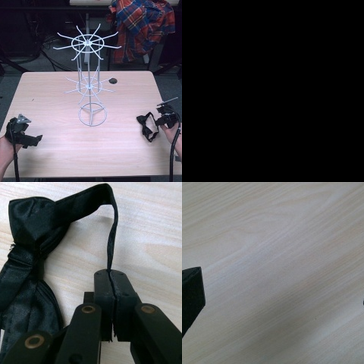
Q1. How far is the knotted bow near (32, 227) from me, looking through this camera?
A1. 9.3 cm

Q2. How far is the spot at pixel (1, 346) from me, looking through this camera?
A2. 10.6 cm

Q3. How far is the spot at pixel (96, 247) from me, looking through this camera?
A3. 12.8 cm

Q4. How far is the spot at pixel (135, 198) from me, looking through this camera?
A4. 12.8 cm

Q5. How far is the spot at pixel (33, 208) from me, looking through this camera?
A5. 10.1 cm

